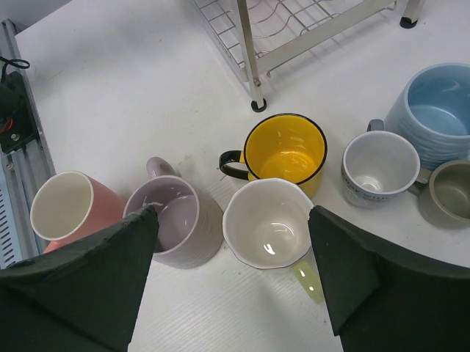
In a mirrored copy of this image, which would be further left, the grey-blue cup or the pink mug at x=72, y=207? The grey-blue cup
If a gradient fades the image to black at its top edge, which of the pink mug or the grey-blue cup would be dimmed more? The grey-blue cup
Numbering the items starting from the image's right edge, which gets number 1, the grey-blue cup or the pink mug? The grey-blue cup
